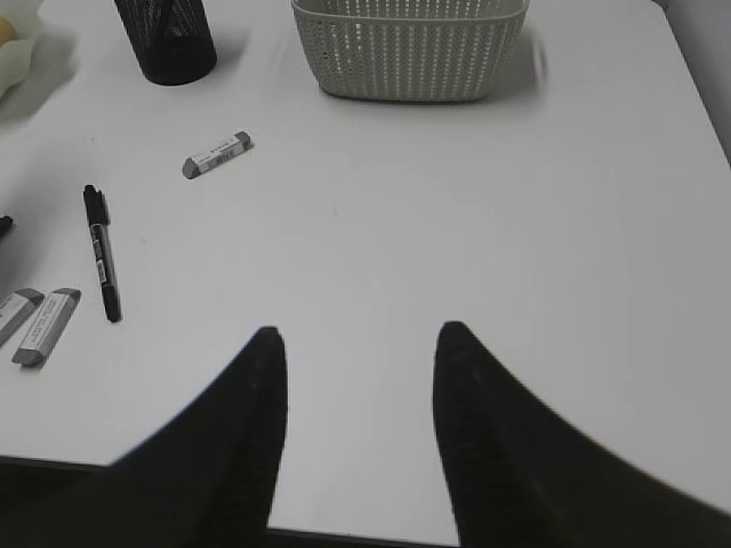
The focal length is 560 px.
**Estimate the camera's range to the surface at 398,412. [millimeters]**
344mm

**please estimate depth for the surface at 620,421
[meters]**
0.337m

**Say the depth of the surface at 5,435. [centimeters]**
34.3cm

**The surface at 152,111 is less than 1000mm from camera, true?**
yes

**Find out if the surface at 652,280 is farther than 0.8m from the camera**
no

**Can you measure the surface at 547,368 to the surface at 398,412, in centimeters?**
10.1cm

